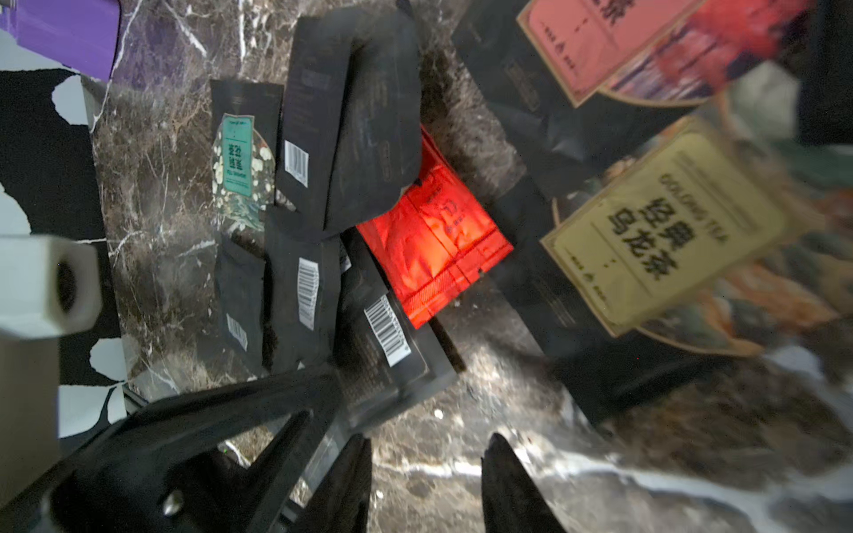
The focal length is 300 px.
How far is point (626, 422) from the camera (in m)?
0.103
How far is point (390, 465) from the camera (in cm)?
16.7
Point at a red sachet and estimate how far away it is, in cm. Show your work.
Location: (436, 241)
Edges: (377, 259), (469, 191)
Apparent size = √((469 − 377)² + (259 − 191)²) = 114 px
Actual size ≈ 4.9 cm
Distance = focal length × actual size / apparent size = 300 × 4.9 / 114 = 12.9 cm
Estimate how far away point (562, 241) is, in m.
0.106
